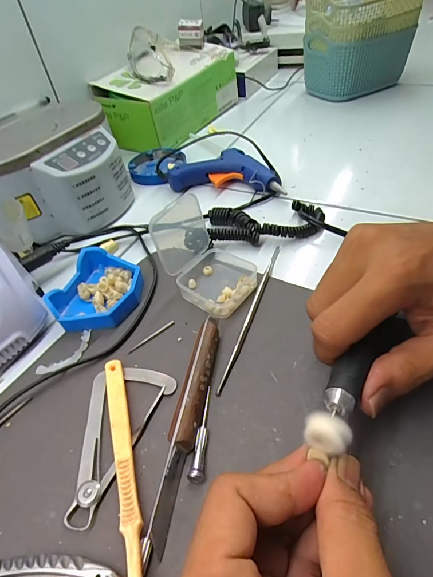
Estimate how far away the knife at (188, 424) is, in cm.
22.5
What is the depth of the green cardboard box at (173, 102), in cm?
55.2
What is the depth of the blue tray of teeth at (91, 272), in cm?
30.4
